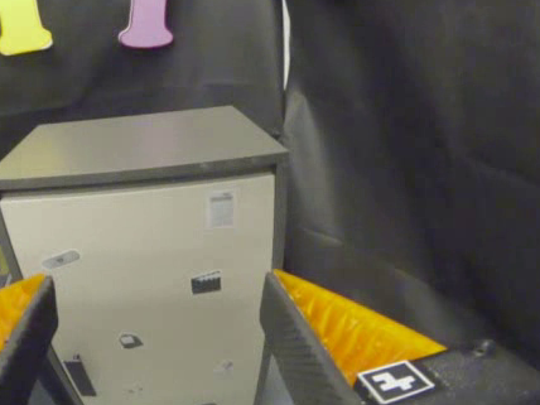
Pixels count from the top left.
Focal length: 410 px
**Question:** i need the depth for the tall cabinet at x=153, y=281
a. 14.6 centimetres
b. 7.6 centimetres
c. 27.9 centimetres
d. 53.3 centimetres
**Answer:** d

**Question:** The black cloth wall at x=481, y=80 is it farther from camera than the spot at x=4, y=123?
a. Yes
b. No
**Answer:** b

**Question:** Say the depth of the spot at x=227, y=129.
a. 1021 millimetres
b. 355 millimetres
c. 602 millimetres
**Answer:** c

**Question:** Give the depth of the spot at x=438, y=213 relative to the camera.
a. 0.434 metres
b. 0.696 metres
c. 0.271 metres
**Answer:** b

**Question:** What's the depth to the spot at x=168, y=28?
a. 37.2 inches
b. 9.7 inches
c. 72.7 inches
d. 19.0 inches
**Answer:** a

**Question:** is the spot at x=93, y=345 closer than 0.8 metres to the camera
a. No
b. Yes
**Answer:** b

